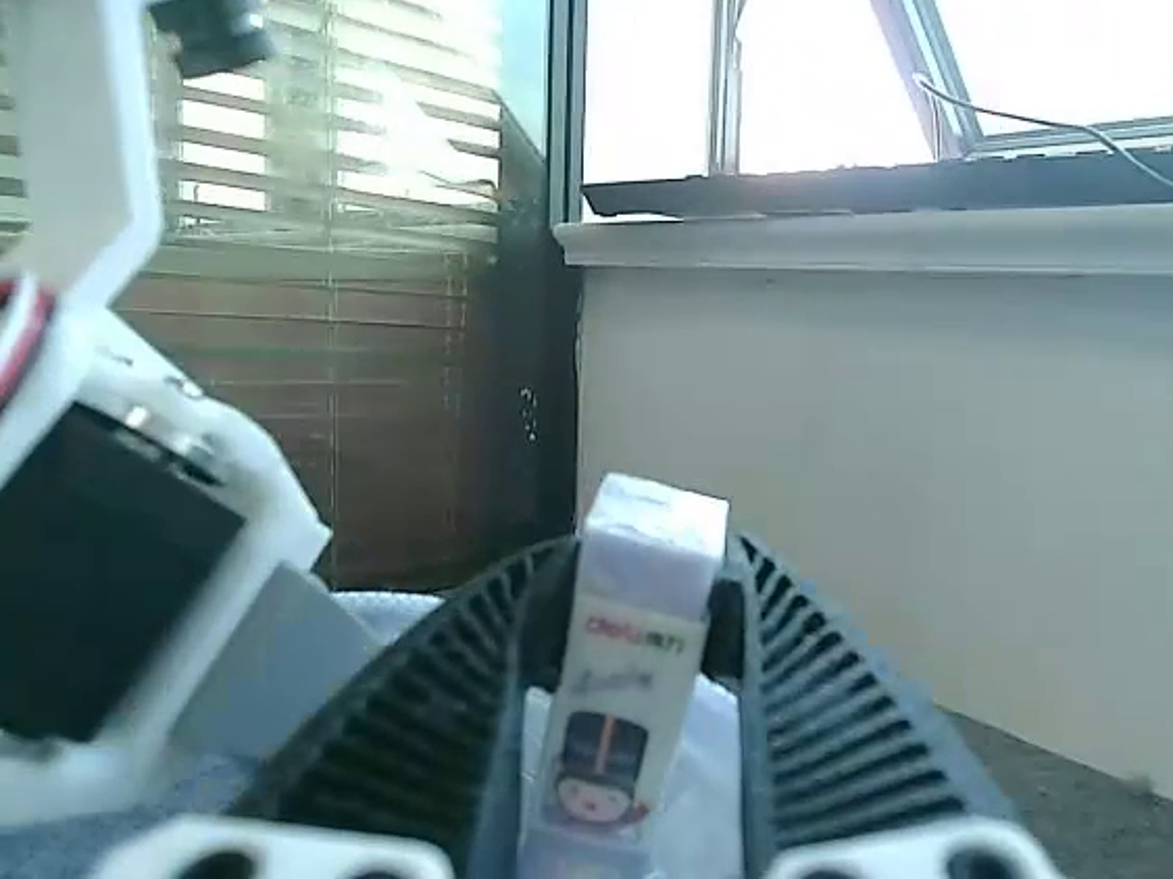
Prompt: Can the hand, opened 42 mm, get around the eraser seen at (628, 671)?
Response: Yes

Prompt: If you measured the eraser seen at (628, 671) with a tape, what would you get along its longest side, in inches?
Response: Maybe 1.8 in.

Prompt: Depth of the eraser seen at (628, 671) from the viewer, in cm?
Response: The camera is 12.2 cm from the eraser seen at (628, 671).

